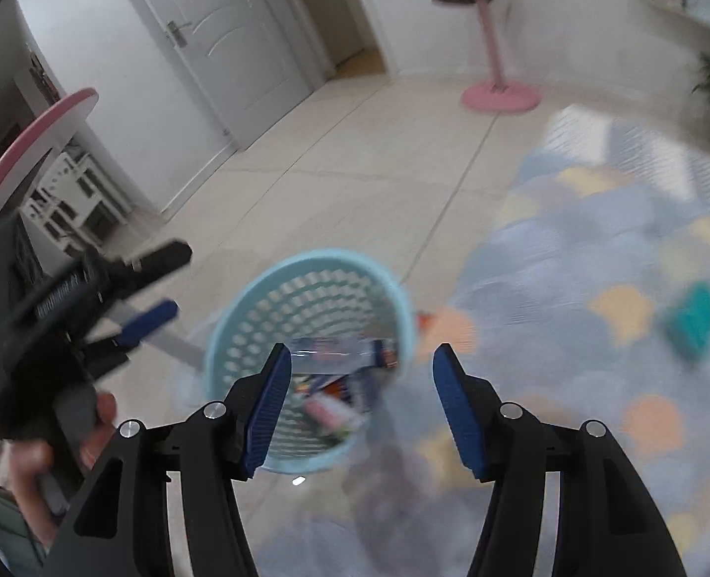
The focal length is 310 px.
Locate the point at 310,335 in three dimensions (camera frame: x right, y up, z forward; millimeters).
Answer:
(-73, -77, 496)

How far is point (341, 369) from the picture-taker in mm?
429

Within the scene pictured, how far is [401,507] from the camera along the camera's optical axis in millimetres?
148

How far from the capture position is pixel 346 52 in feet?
7.448

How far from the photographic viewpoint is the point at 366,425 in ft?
0.621

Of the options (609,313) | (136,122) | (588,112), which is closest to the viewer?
(609,313)

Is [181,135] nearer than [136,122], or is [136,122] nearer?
[136,122]

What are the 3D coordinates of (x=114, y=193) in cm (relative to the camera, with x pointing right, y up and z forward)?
(-222.3, 84.6, 206.0)

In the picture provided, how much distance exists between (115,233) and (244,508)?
2651 millimetres

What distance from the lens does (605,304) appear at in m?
0.162

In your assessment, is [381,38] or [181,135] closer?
[381,38]

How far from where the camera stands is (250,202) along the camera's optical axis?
1.246 metres

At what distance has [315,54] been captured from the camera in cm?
185.9

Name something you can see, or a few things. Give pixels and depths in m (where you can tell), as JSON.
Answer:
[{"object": "patterned rug", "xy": [588, 273], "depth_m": 0.179}, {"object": "clear plastic bottle", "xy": [335, 352]}, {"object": "orange box", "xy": [421, 320]}]

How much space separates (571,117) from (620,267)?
0.262 m

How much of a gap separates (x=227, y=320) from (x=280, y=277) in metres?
0.094

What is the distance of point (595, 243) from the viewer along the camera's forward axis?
188 millimetres

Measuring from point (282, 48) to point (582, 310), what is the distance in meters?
2.299
